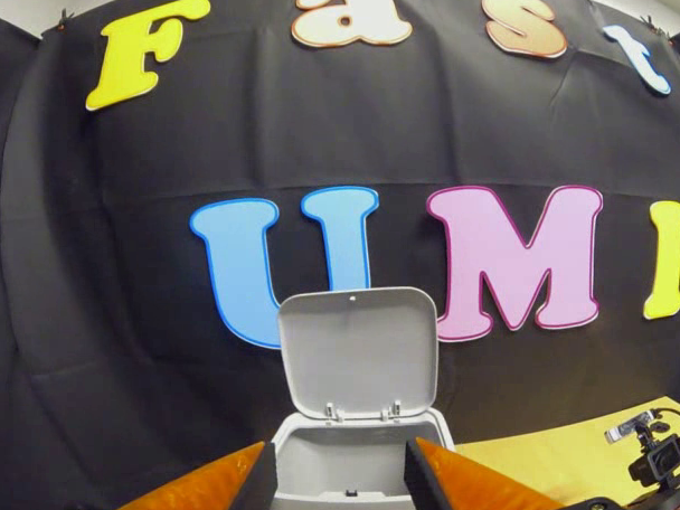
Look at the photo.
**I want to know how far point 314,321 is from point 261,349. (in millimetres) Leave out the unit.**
274

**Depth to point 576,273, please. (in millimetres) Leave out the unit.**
582

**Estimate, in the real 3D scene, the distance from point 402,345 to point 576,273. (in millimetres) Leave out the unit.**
421

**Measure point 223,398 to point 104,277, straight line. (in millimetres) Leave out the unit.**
383

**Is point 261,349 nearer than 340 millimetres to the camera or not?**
no

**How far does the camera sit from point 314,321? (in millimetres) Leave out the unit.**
423

